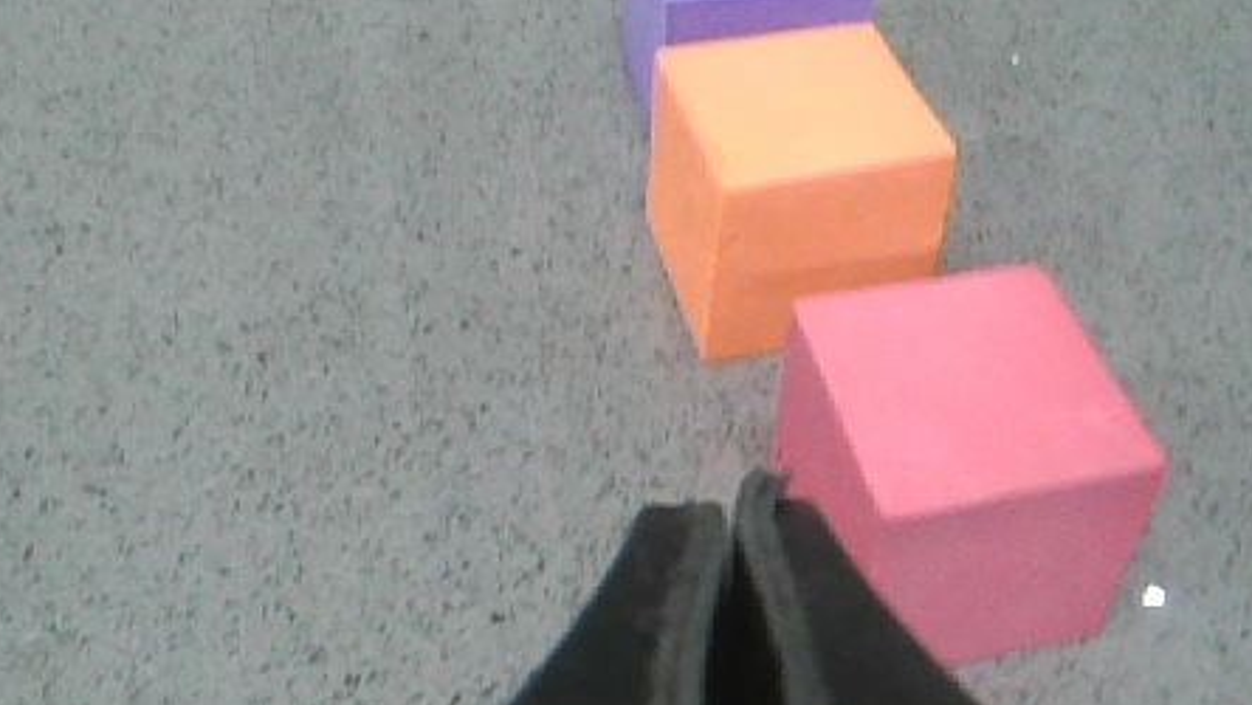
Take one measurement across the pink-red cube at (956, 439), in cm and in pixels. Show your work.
Real span ≈ 8.8 cm
Edges: (859, 290), (1085, 635)
Apparent span = sqrt((1085 - 859)^2 + (635 - 290)^2) = 412 px
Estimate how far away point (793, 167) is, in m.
0.32
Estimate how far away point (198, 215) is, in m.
0.39
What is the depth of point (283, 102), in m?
0.43
